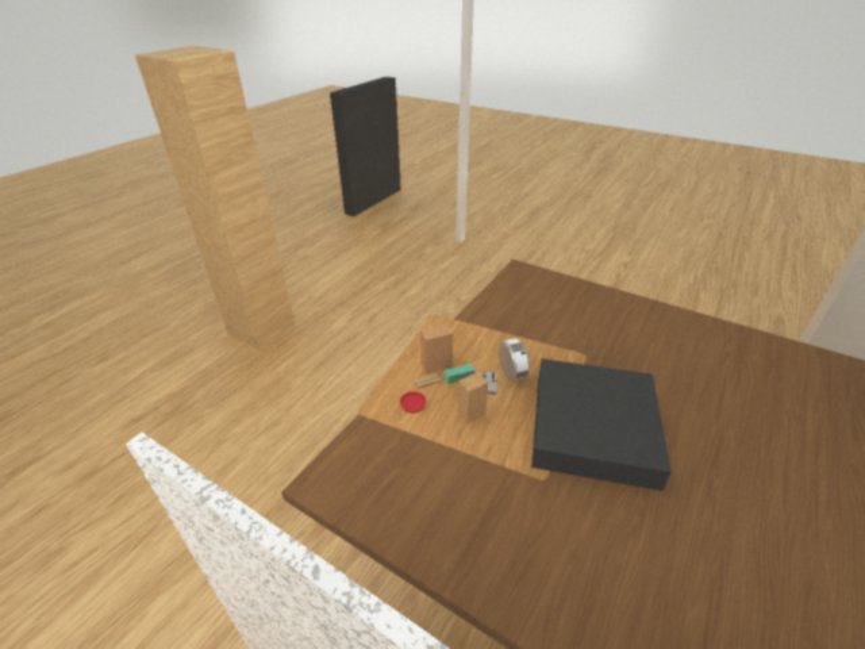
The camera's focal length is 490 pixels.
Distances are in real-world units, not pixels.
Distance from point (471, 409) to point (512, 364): 14.0 cm
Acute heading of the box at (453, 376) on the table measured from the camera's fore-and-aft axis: 70°
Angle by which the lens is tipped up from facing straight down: 53°
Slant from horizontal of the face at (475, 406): 90°
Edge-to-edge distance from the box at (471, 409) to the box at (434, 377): 9.4 cm
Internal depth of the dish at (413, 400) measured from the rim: 0.8 cm
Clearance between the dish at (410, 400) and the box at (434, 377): 1.7 cm
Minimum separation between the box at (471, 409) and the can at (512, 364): 9.4 cm
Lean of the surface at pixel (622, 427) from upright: 90°
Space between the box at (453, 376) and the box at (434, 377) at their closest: 1.2 cm
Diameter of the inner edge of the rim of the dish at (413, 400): 5.1 cm
